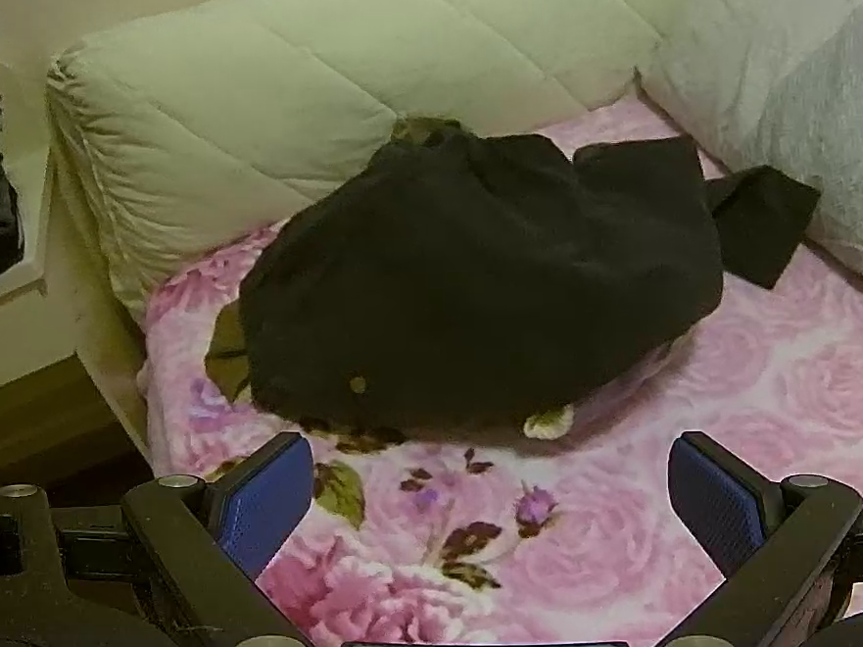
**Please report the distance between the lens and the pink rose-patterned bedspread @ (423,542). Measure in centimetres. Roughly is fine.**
57

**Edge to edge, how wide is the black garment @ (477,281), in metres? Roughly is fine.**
0.25

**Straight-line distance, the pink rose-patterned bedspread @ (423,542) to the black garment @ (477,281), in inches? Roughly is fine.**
9

